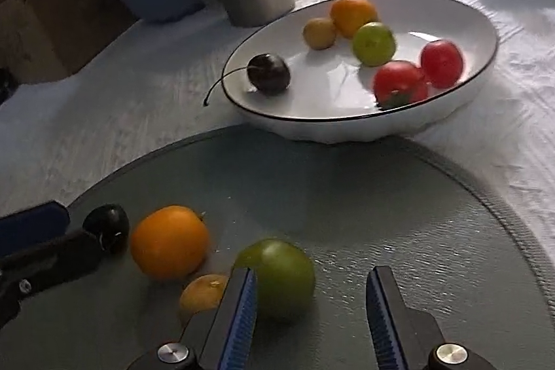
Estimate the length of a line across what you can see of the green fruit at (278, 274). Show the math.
Physical span ≈ 3.1 cm
Endpoints: (261, 240), (299, 314)
Apparent span = sqrt((299 - 261)^2 + (314 - 240)^2) = 83 px
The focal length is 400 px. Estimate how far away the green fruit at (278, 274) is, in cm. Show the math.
Depth = focal length * physical span / apparent span = 400 * 3.1 / 83 = 14.9 cm
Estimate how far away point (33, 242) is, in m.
0.166
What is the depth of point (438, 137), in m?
0.206
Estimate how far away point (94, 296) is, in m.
0.184
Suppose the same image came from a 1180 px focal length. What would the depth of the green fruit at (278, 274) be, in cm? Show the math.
Depth = focal length * physical span / apparent span = 1180 * 3.1 / 83 = 44.1 cm
